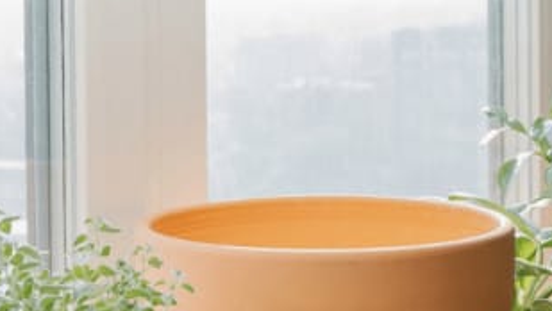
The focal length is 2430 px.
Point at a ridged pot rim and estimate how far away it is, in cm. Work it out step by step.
Position in the image: (351, 251)
Opposite edges: (147, 226), (511, 229)
Apparent size = √((511 - 147)² + (229 - 226)²) = 364 px
True size ≈ 20.0 cm
Distance = focal length × true size / apparent size = 2430 × 20.0 / 364 = 133.5 cm
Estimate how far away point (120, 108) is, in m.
1.454
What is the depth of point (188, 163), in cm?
150.6
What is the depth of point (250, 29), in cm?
158.1
